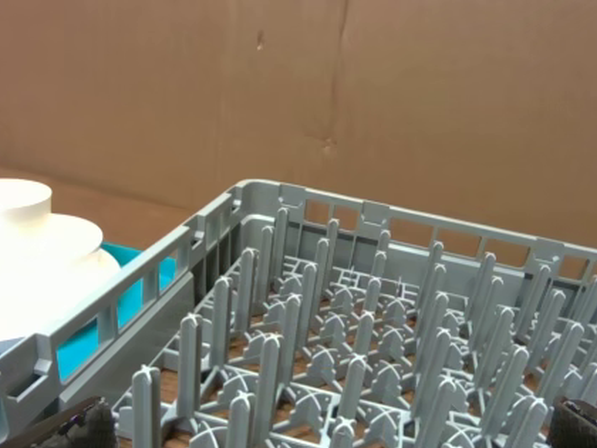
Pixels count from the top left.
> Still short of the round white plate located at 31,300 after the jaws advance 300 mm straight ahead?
no
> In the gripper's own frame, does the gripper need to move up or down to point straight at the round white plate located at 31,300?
down
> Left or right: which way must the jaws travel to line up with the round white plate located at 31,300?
left
